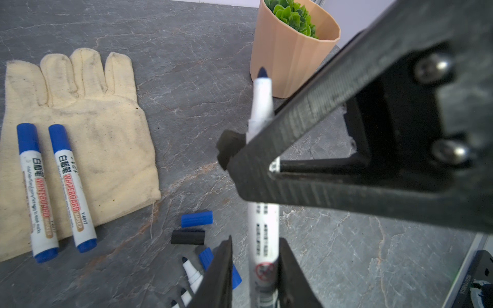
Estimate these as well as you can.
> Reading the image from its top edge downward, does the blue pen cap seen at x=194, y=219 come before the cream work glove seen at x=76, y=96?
No.
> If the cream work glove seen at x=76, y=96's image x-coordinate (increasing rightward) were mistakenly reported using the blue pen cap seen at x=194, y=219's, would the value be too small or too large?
Too large.
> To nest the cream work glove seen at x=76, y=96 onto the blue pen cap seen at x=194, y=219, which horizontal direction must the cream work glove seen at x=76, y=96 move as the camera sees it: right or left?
Right.
